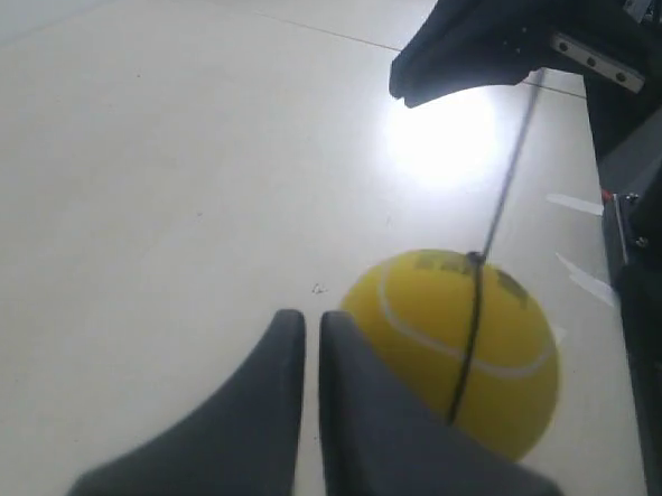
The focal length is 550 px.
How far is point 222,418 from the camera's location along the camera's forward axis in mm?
74

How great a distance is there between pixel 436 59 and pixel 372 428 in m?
0.25

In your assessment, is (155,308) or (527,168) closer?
(155,308)

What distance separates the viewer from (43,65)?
612 millimetres

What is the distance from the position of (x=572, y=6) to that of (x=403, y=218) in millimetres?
255

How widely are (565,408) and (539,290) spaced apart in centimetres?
10.8

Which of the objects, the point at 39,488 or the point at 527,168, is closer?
the point at 39,488

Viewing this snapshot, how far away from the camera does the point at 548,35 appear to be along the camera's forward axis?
10.30 inches

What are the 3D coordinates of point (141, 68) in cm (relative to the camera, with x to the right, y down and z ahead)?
(-22.3, -21.2, 64.1)

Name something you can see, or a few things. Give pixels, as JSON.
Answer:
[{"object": "ball", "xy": [457, 337]}]

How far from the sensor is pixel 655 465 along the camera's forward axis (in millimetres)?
337

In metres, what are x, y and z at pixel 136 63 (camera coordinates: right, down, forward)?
(-0.233, -0.221, 0.650)

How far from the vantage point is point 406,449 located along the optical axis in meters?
0.06

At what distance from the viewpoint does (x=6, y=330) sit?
338 millimetres

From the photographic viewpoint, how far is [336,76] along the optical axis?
702mm

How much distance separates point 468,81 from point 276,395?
0.815 ft

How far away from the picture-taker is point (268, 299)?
0.39 metres

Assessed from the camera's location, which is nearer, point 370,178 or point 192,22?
point 370,178
